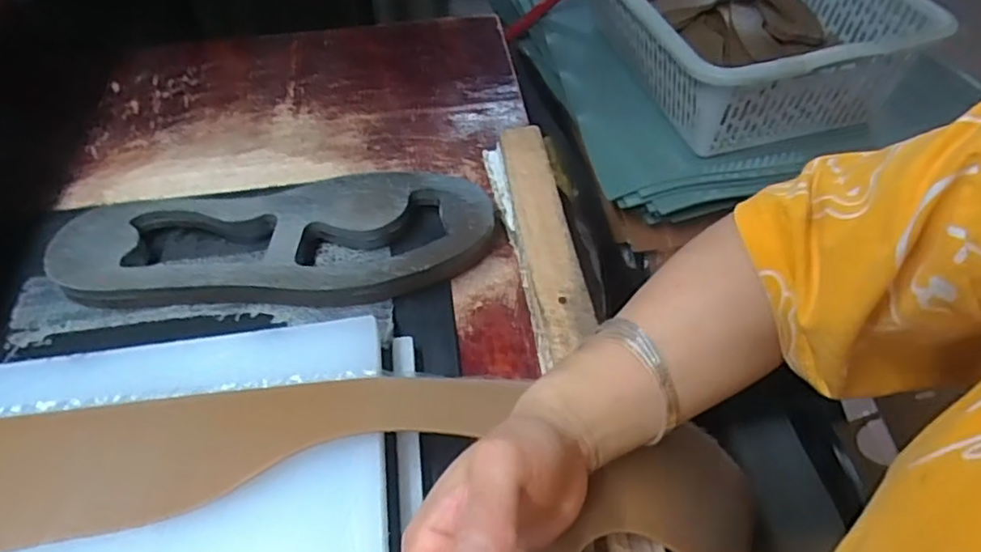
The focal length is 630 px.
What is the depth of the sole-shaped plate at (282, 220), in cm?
44.0
